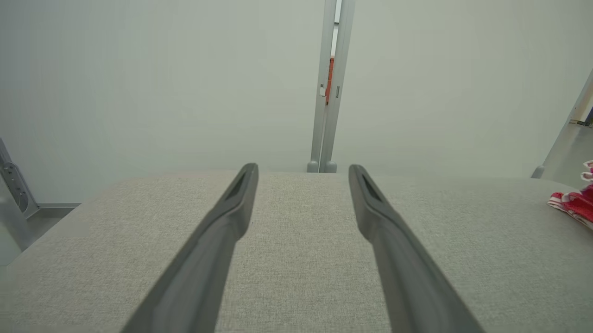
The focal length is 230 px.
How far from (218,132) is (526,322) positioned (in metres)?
0.759

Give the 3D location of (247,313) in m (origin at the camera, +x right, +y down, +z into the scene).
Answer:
(-0.047, 0.150, 0.213)

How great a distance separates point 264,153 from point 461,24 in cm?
72.8

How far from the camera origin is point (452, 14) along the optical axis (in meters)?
0.637

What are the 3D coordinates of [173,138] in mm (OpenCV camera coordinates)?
(-399, -65, 727)

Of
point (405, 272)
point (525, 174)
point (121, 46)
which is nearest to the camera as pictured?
point (405, 272)

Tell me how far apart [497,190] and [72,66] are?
1115 millimetres

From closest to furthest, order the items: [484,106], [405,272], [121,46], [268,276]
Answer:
[405,272]
[268,276]
[121,46]
[484,106]

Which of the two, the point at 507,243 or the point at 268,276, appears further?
the point at 507,243

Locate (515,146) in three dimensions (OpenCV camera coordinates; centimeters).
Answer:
(87.1, -4.7, 86.0)

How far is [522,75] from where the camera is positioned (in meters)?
0.733

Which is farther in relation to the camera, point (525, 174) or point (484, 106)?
point (525, 174)

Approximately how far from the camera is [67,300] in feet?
0.695

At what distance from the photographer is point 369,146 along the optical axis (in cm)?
80.6

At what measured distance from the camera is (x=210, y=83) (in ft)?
2.190

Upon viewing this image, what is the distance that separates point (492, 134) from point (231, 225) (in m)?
1.077

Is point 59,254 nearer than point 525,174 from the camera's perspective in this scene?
Yes

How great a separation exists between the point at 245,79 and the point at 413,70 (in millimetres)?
523

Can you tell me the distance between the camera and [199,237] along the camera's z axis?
0.220 ft

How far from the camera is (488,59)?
2.300 ft

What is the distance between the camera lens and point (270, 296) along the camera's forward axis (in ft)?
0.748

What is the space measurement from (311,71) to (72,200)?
3.178 ft

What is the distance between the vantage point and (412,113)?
76.3 cm
